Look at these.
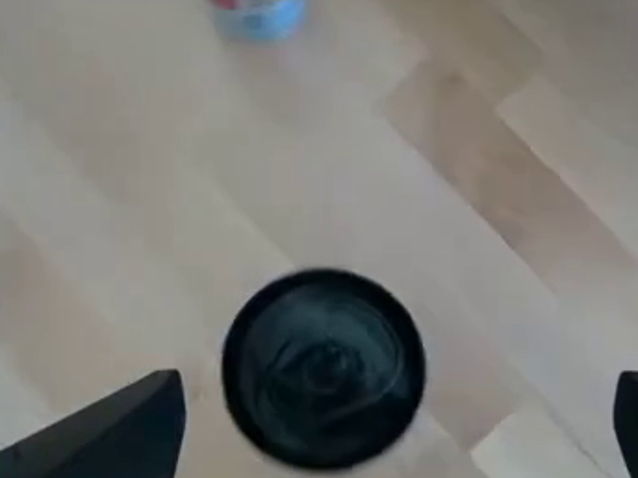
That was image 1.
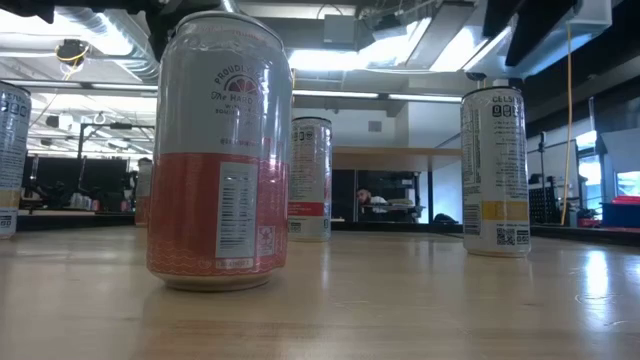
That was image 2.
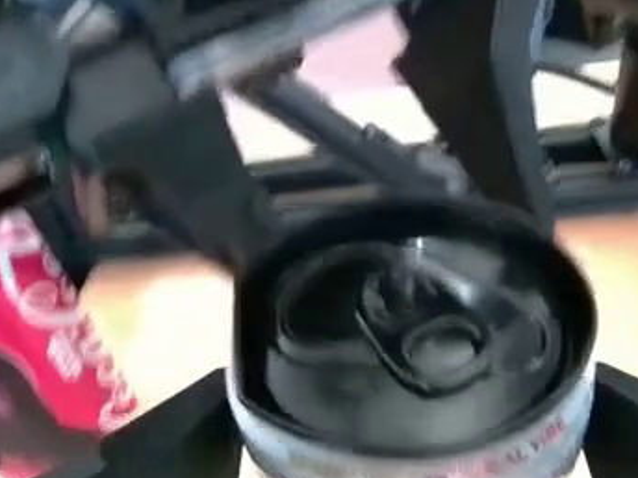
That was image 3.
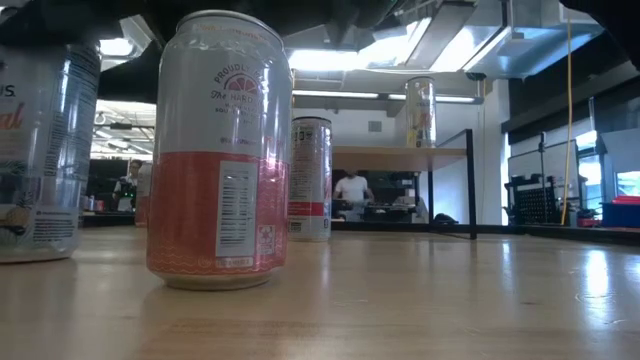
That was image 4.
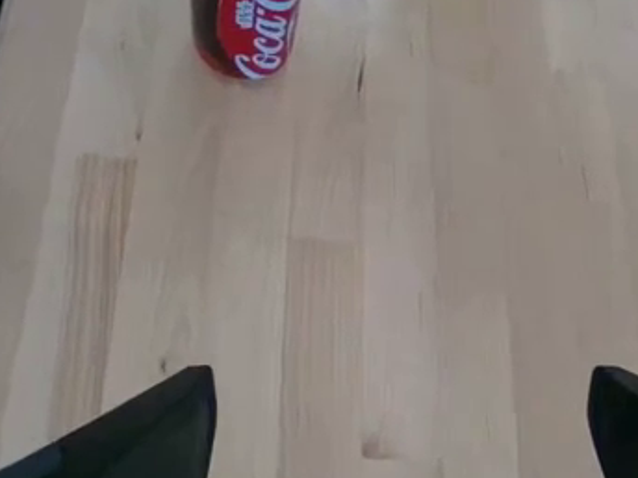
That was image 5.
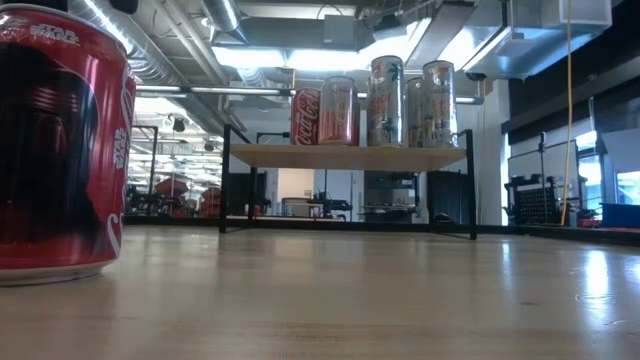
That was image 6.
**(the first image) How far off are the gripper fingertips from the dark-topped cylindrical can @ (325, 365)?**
About 20.8 centimeters from the dark-topped cylindrical can @ (325, 365).

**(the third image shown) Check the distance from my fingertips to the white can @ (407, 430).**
approx 2.5 centimeters

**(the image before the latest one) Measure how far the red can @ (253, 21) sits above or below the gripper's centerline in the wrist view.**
It's 8.5 centimeters up.

